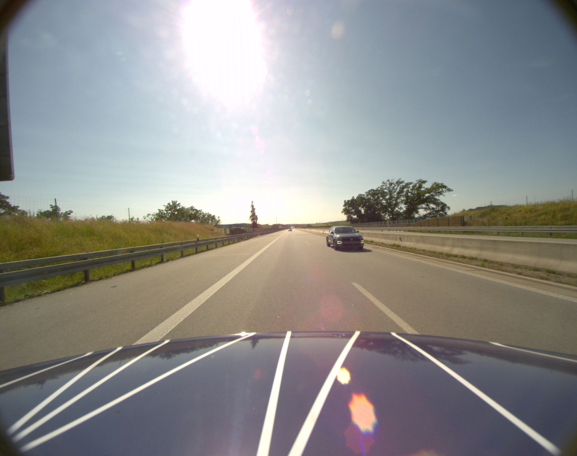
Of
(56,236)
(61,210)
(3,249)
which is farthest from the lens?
(61,210)

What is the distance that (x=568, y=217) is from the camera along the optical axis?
725 inches

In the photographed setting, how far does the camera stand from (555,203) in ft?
69.8

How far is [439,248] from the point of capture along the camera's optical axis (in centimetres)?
969

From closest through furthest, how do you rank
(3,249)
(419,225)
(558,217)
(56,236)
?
1. (3,249)
2. (56,236)
3. (558,217)
4. (419,225)

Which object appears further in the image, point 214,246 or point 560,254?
point 214,246

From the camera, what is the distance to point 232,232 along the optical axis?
28100mm

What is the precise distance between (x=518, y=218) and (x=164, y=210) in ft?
238

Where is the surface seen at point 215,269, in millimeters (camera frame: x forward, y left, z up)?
(8578, 3157, -1667)

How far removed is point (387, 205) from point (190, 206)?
225 feet

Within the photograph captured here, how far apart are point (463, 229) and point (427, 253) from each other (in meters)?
19.9

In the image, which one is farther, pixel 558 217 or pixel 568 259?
pixel 558 217

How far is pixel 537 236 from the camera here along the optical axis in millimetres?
16748

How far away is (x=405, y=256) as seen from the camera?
395 inches

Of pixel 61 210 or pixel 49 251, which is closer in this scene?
pixel 49 251

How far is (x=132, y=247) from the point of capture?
12980mm

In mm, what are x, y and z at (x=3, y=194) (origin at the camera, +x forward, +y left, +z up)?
(48353, 68292, 8494)

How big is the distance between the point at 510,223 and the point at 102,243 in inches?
1464

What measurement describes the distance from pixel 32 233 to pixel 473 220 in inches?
1599

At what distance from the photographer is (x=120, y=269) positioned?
9.46 metres

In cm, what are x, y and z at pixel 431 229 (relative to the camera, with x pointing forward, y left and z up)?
(3165, -2211, 8)

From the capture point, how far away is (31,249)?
8.71 meters

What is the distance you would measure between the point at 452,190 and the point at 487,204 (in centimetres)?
3208
